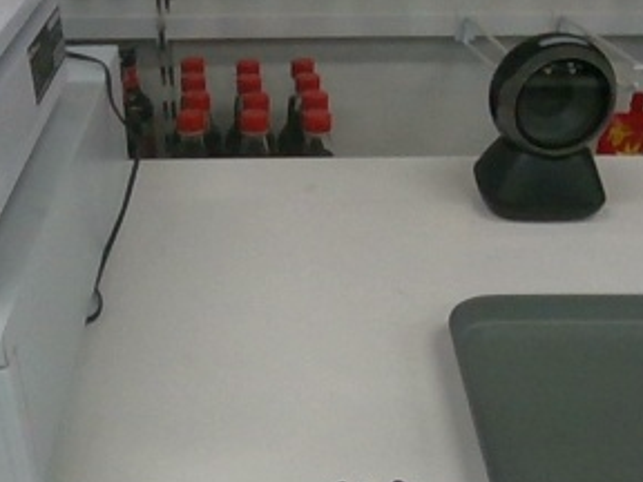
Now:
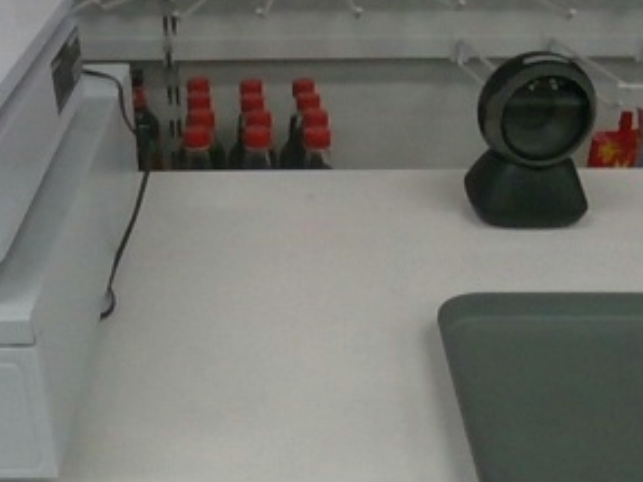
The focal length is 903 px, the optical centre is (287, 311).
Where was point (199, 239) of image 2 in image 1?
[193, 234]
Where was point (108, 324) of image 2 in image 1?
[94, 329]
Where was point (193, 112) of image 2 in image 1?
[187, 94]
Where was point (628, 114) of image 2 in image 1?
[640, 95]
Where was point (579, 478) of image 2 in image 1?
out of view
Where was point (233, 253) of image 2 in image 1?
[229, 249]
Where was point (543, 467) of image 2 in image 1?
out of view
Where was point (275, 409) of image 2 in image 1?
[275, 425]
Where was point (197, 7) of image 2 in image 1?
out of view
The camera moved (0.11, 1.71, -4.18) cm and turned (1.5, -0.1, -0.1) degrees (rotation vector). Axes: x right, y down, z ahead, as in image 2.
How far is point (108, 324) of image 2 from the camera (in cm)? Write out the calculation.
In image 1: (94, 329)
Lens distortion: small
Without the rotation = (94, 329) rotated by (-1.5, 0.1, 0.1) degrees = (95, 352)
Shift in y = 352 - 324 = 28 px
Pixels from centre = 352 - 311 = 41 px
Depth = (focal length * move down - pixels from centre * move ahead) / shift = (903 * 1.71 - 41 * (-4.18)) / 28 = (1544.13 - (-171.38)) / 28 = 1715.51 / 28 = 61.3 cm
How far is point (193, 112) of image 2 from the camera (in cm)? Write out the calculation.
In image 1: (187, 94)
Lens distortion: small
Without the rotation = (187, 94) rotated by (-1.5, 0.1, 0.1) degrees = (190, 119)
Shift in y = 119 - 112 = 7 px, too small to triangulate
Depth by eye: about 109.4 cm
